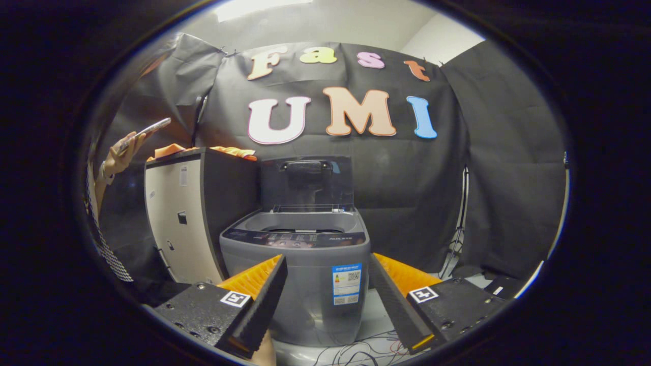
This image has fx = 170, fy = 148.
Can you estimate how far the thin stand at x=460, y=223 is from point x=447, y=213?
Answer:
0.11 m
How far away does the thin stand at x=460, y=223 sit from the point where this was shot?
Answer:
0.68 m
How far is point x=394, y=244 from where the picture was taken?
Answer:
0.72 m
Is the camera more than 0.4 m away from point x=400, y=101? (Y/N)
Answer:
Y
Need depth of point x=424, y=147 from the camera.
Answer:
0.67 m
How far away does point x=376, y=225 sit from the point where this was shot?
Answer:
0.68 m
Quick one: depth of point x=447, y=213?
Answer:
0.72 m
